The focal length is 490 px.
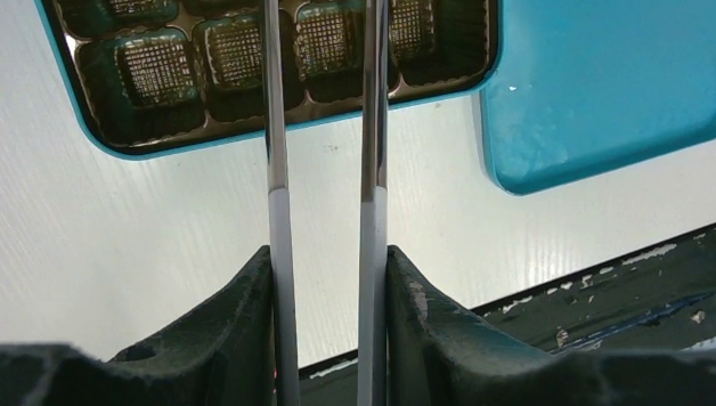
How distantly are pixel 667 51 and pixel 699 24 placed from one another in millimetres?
25

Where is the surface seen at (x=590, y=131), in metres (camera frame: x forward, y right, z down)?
(0.320, 0.148, -0.046)

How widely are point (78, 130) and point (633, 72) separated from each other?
1.056 feet

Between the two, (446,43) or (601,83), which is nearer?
(446,43)

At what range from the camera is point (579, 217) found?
13.68 inches

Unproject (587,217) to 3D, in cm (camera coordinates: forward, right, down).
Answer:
(35.0, 16.0, 1.0)

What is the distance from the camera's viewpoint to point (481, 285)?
1.138 ft

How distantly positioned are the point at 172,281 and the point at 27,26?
0.148m

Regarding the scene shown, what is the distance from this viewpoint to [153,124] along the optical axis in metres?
0.214

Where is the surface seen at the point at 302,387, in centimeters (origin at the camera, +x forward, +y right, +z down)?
(33.5, -3.8, 12.5)

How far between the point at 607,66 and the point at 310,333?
0.818ft

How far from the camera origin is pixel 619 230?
0.363m

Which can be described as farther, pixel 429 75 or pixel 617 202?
pixel 617 202

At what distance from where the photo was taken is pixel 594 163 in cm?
33.1

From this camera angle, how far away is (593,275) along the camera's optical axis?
37.3 centimetres

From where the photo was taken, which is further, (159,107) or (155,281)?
(155,281)

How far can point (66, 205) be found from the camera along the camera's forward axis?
24.7cm

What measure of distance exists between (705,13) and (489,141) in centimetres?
15.9

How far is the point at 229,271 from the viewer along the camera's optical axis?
0.288 metres

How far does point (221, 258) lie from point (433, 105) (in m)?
0.151

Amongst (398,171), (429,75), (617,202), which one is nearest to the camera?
(429,75)

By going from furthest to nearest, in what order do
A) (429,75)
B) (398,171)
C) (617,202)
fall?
(617,202) > (398,171) > (429,75)

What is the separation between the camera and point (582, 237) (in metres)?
0.356
